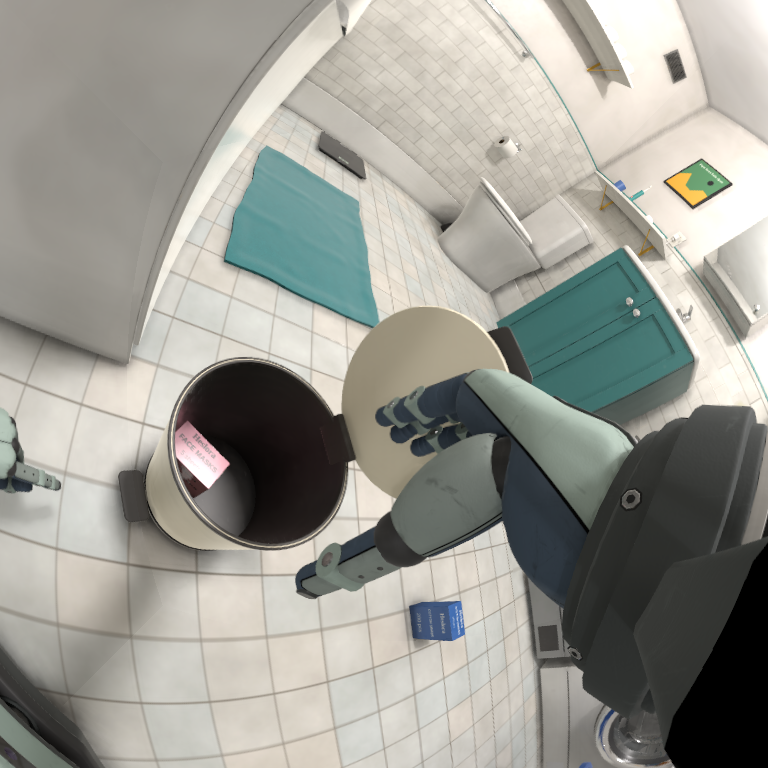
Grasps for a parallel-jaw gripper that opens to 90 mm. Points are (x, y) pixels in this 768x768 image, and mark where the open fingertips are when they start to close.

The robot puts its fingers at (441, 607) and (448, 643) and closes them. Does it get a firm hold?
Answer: No

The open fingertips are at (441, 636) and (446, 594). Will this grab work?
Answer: No

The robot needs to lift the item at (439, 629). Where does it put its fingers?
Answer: [[441, 642], [446, 600]]

